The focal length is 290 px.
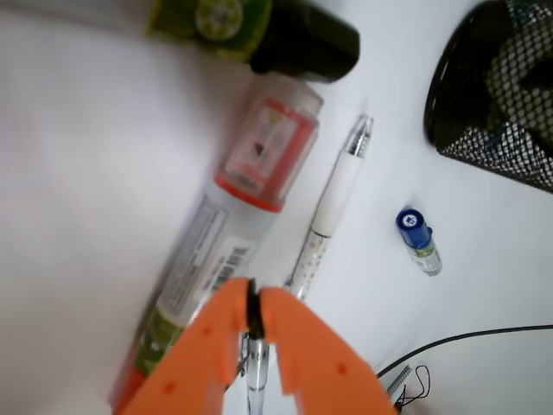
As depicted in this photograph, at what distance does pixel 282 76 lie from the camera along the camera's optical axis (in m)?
0.080

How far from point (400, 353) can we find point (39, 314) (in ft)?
1.794

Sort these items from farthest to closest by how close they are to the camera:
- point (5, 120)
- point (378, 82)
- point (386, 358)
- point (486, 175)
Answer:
point (386, 358), point (486, 175), point (378, 82), point (5, 120)

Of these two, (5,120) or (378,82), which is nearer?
(5,120)

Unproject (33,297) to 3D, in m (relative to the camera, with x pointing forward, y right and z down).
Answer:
(0.072, -0.062, 0.021)

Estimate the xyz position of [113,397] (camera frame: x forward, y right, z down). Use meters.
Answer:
(0.106, -0.062, 0.066)

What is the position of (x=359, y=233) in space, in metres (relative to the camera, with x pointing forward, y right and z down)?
(0.176, 0.043, 0.012)

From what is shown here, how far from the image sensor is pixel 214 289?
0.085 meters

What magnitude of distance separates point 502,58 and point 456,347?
0.803 meters

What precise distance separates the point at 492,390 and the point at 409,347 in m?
0.381

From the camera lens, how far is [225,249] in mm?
80

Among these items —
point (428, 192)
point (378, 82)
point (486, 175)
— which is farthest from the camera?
point (486, 175)

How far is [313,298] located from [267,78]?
0.131 meters

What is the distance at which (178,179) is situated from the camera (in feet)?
0.269

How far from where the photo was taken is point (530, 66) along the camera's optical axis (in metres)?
0.128

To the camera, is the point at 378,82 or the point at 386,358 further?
the point at 386,358

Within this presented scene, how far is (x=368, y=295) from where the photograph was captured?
0.243 m

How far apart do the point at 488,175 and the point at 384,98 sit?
257 mm

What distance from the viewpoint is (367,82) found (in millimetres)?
117

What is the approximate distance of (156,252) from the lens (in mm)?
89

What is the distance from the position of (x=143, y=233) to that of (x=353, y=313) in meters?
0.201

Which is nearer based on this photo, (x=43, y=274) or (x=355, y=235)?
(x=43, y=274)

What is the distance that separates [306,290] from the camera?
0.483 ft
